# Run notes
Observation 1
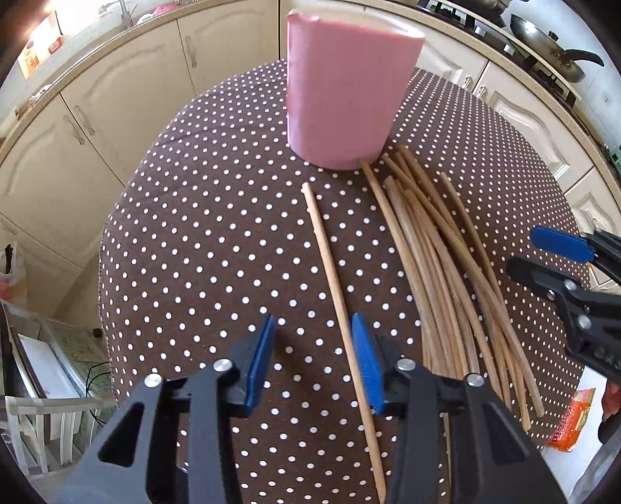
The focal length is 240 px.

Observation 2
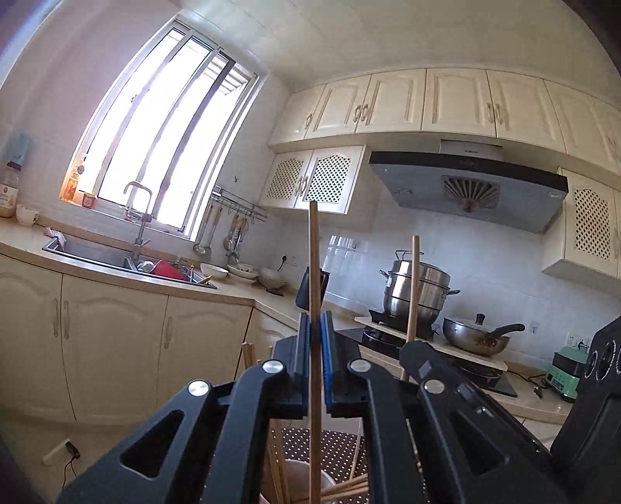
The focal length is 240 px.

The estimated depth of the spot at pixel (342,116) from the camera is 124.8 cm.
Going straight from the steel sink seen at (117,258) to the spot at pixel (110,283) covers 47.3 cm.
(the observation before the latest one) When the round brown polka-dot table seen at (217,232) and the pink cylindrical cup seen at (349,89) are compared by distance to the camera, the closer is the pink cylindrical cup.
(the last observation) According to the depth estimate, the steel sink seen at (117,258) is 90.7 cm from the camera.
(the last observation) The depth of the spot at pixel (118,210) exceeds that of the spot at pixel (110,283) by 40.2 cm.
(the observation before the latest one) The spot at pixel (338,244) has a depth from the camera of 15.0 cm.
